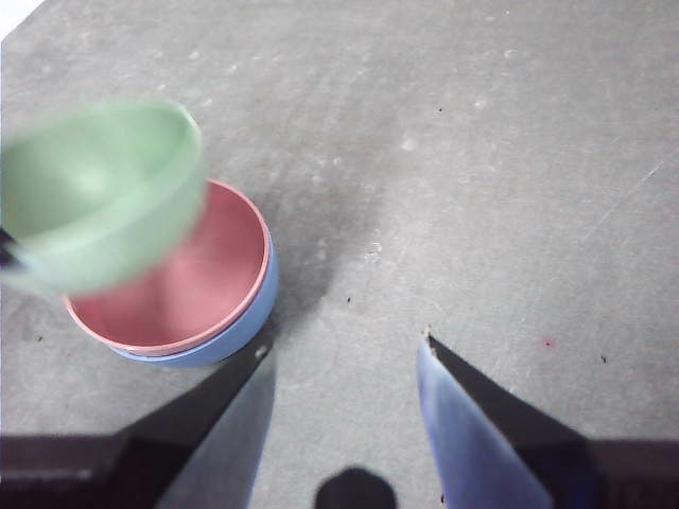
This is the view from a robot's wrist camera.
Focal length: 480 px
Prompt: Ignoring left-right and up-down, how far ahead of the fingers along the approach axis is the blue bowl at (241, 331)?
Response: about 18.6 cm

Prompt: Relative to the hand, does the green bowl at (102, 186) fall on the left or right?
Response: left

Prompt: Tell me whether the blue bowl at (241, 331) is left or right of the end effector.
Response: left

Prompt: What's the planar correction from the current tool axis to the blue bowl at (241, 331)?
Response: left 7.6 cm; down 10.5 cm

